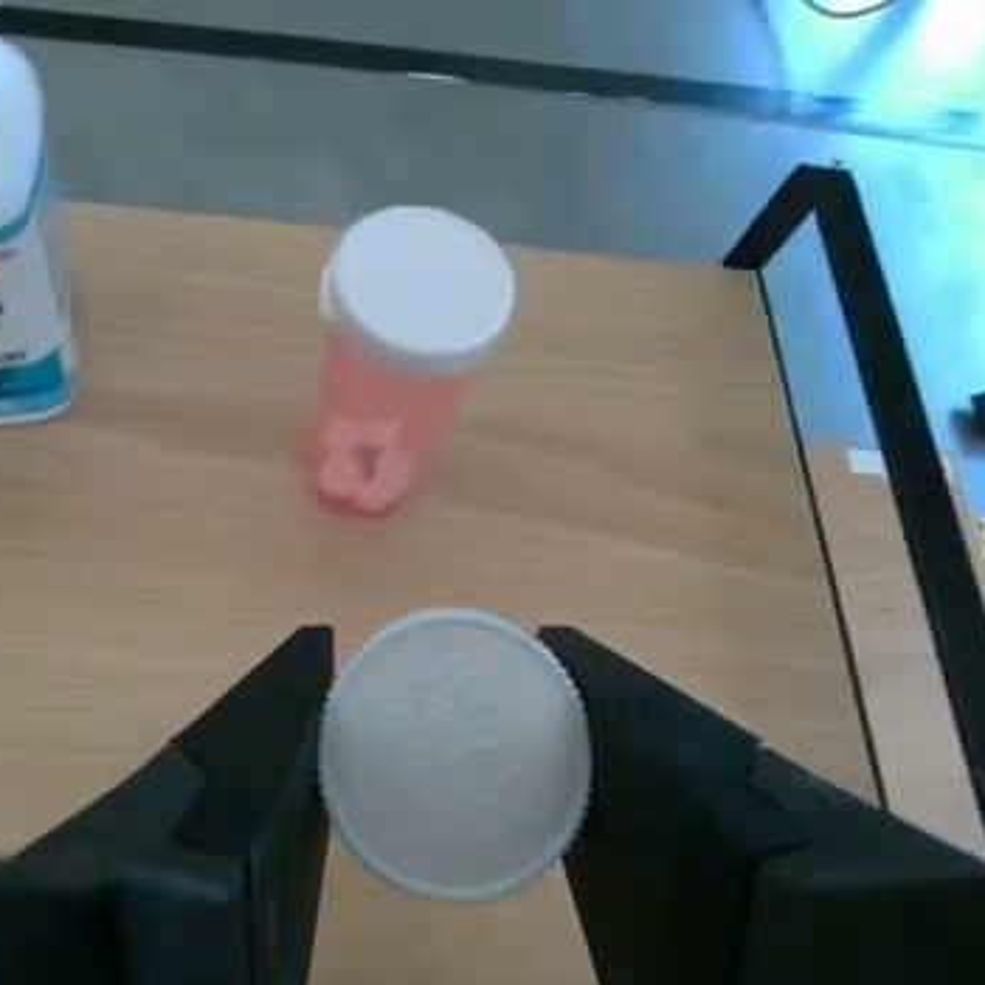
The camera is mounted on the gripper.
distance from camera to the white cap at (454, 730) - 0.089 meters.
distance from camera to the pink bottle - 0.128 meters.
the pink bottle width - 0.023 meters.
